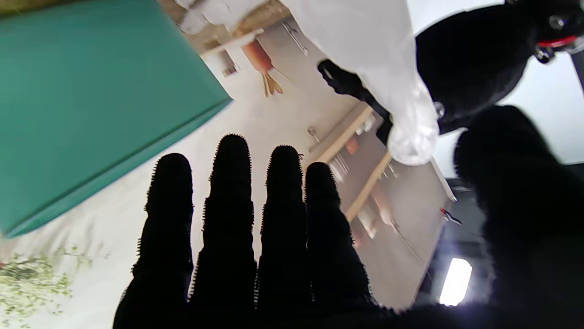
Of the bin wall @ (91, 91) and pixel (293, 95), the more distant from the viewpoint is pixel (293, 95).
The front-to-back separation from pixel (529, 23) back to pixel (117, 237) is 35.2 cm.
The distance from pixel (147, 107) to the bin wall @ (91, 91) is 4.4 cm.
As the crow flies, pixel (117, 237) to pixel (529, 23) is 68.4 cm.
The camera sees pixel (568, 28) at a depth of 16.6 cm.
